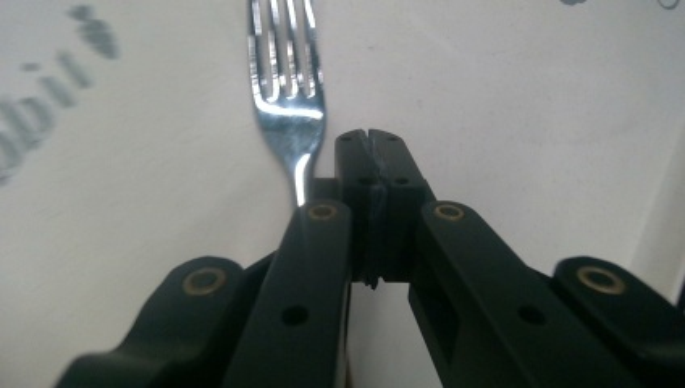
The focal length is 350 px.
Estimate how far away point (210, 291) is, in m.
0.060
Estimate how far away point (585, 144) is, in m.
0.142
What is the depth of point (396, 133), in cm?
12.6
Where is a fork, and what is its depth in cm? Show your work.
Location: (286, 78)
Edges: (256, 106), (321, 97)
Span in the image = sqrt((321 - 256)**2 + (106 - 97)**2) = 66 px
Real span ~ 2.3 cm
Distance = focal length * real span / span in the image = 350 * 2.3 / 66 = 12.2 cm
